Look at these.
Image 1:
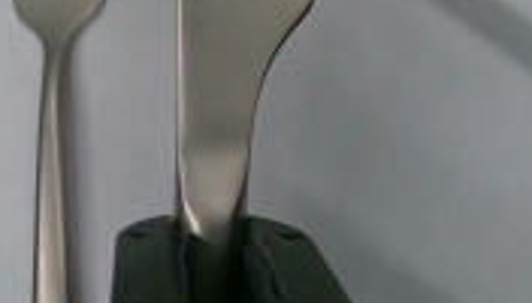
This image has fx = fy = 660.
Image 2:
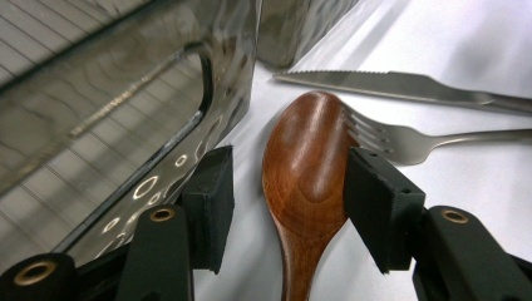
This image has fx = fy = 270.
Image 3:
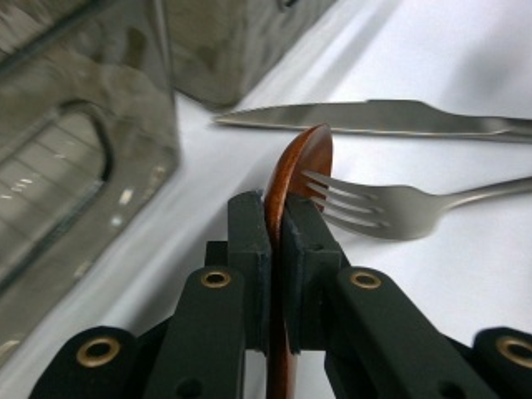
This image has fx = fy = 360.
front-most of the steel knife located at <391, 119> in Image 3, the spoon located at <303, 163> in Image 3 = The spoon
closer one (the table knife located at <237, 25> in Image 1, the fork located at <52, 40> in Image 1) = The table knife
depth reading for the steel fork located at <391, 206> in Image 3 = 140 mm
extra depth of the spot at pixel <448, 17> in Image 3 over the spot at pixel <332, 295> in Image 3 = 140 mm
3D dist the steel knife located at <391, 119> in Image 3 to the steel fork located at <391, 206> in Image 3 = 44 mm
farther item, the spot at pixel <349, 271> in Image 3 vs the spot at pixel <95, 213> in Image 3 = The spot at pixel <95, 213> in Image 3
